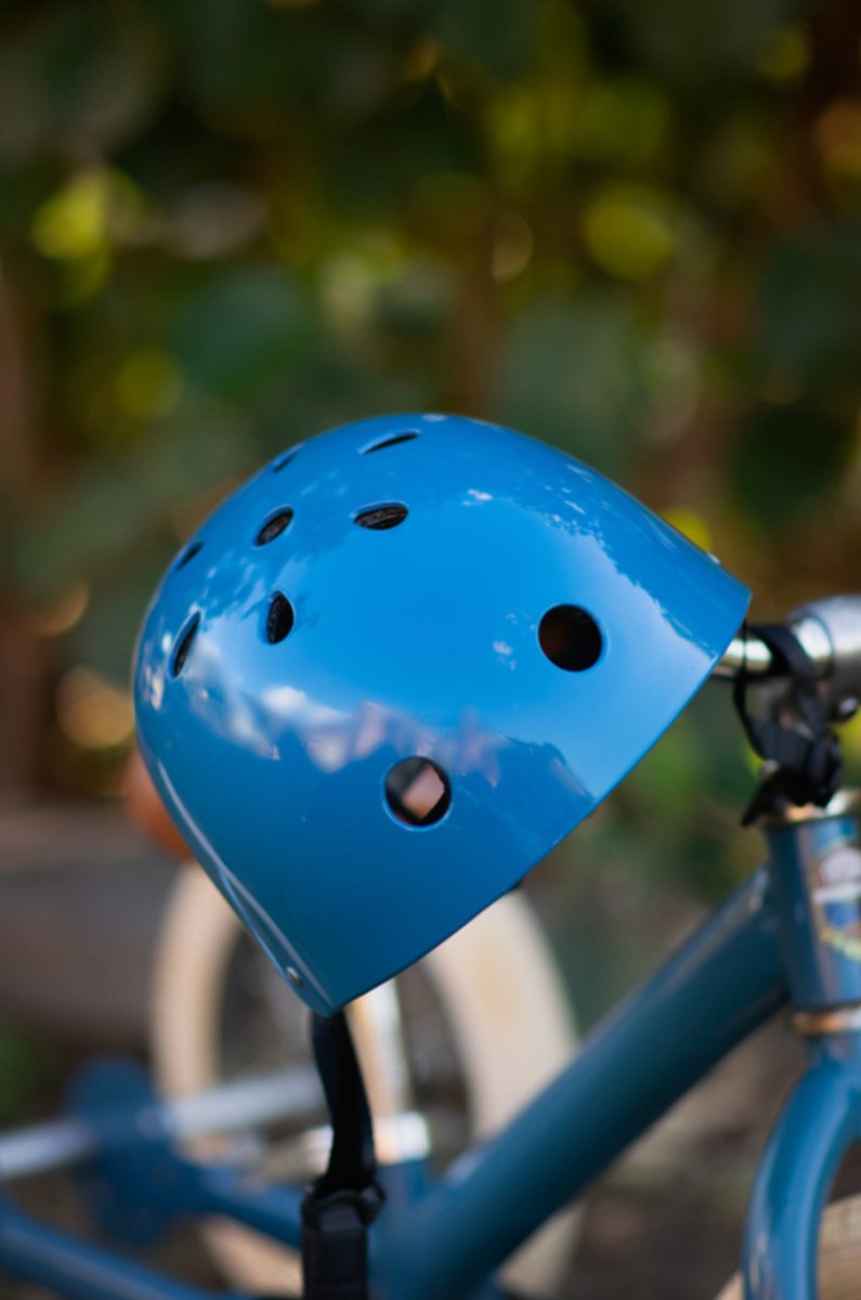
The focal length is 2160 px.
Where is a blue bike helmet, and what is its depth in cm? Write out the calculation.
Pixel: (412, 680)
Edges: (198, 857), (629, 498)
Size in the image = √((629 - 198)² + (857 - 498)²) = 561 px
True size ≈ 23.0 cm
Distance = focal length · true size / size in the image = 2160 · 23.0 / 561 = 88.6 cm
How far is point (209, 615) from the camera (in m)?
0.92
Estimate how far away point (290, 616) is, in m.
0.90
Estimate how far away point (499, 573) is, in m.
0.88
